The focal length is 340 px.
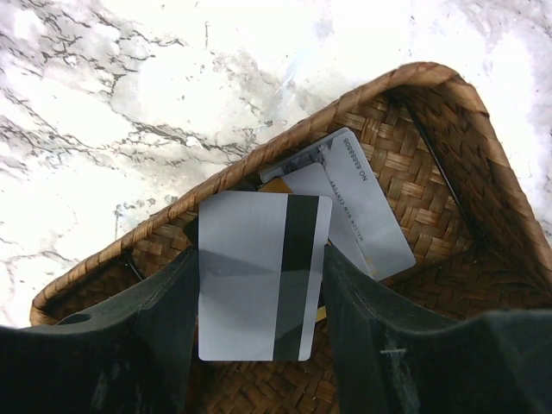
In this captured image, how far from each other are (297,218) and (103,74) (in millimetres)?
139

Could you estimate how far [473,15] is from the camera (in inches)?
6.38

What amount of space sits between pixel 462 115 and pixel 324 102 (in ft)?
0.283

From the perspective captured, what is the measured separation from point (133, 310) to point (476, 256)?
167 millimetres

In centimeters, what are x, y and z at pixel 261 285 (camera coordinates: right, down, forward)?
(-0.7, 3.3, 14.9)

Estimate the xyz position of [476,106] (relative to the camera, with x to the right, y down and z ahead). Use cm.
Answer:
(5.6, -2.9, 9.5)

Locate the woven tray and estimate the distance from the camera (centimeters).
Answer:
(414, 82), 10.0 centimeters

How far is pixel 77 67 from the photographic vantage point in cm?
18.6

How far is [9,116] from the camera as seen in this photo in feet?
0.648

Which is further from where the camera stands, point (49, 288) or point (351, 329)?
point (49, 288)

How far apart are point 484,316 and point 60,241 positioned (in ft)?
0.799

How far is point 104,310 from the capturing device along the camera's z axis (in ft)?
0.261

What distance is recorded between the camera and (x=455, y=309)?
0.150 m

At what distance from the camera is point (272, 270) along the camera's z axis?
0.482ft

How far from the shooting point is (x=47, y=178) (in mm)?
206

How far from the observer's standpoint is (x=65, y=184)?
8.10 inches

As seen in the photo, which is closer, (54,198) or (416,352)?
(416,352)

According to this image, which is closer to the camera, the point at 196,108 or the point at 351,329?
the point at 351,329
